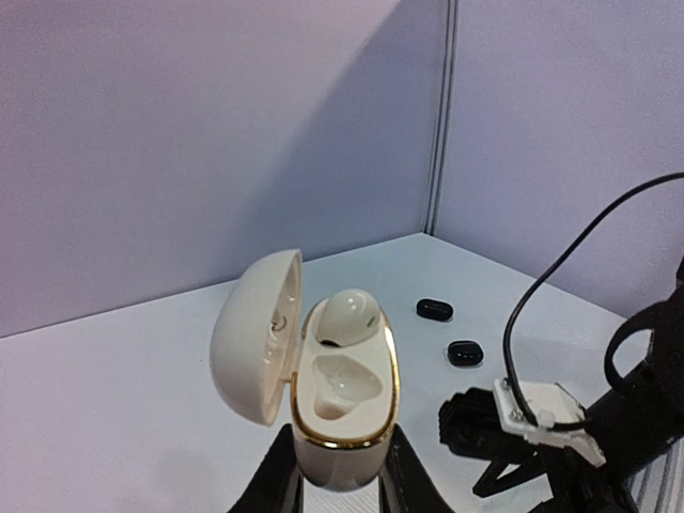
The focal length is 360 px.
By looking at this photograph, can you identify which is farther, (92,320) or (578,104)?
(578,104)

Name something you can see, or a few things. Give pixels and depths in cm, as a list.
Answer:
- open cream charging case (337, 428): 6.6 cm

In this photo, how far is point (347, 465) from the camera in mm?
66

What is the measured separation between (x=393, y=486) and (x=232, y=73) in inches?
25.49

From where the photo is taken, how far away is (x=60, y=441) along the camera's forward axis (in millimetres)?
296

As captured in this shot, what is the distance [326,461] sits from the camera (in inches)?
2.58

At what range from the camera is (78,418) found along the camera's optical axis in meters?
0.336

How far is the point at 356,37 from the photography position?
70.4 centimetres

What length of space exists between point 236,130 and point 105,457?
549 millimetres

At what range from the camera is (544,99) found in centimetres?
74.8

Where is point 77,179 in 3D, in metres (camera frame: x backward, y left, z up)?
(-0.457, 0.404, 0.112)

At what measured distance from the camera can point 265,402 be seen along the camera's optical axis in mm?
65

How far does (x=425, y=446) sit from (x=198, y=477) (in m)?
0.251

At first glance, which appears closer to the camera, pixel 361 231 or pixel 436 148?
pixel 361 231

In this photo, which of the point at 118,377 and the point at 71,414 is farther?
the point at 118,377

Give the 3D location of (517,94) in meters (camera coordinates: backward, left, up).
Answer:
(-0.798, -0.457, 0.401)

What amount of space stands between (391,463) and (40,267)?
62.1 centimetres

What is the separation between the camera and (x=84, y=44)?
1.273 feet
